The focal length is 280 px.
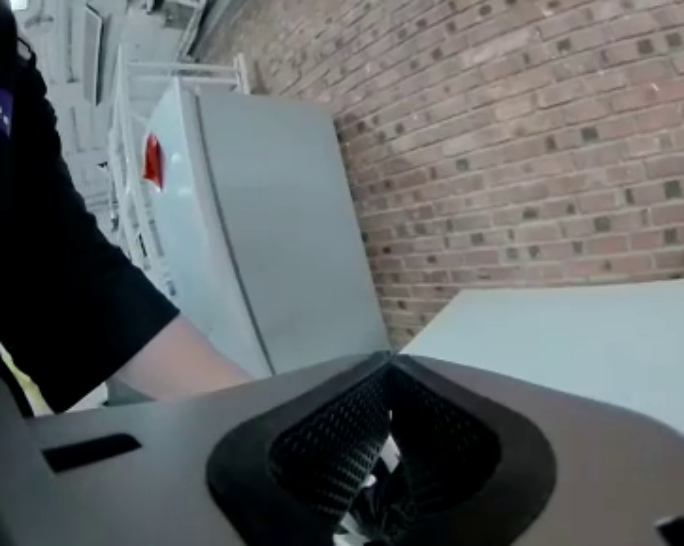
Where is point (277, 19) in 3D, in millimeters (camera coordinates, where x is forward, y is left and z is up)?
(1055, 368, 1197)

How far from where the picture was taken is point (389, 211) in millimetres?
1000

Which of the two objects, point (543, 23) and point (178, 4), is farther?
point (178, 4)

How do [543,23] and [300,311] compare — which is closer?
[543,23]

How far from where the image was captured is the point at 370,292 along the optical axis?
1114 mm

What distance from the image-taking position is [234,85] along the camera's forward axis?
126.0cm

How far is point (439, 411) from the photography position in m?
0.078

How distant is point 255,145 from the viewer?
29.33 inches

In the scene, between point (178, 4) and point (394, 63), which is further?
point (178, 4)

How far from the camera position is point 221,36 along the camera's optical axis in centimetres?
145.5

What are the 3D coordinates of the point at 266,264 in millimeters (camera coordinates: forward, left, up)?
(791, 206, 20)

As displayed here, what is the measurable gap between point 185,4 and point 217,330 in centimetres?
188.3

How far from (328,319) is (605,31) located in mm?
1141

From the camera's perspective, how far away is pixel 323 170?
92.8cm

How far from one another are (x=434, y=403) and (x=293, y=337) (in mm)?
809

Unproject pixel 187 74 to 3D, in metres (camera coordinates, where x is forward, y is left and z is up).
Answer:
(1.091, 0.775, 0.886)

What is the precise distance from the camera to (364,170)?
1012 mm

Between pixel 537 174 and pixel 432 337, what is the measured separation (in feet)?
1.682

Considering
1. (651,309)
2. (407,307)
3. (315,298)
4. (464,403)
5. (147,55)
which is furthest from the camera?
(147,55)

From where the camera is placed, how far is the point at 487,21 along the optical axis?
20.37 inches

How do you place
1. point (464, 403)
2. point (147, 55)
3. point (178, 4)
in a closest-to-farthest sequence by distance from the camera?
point (464, 403) < point (178, 4) < point (147, 55)

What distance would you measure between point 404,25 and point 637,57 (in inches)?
27.39

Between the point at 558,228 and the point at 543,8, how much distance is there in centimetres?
59.9
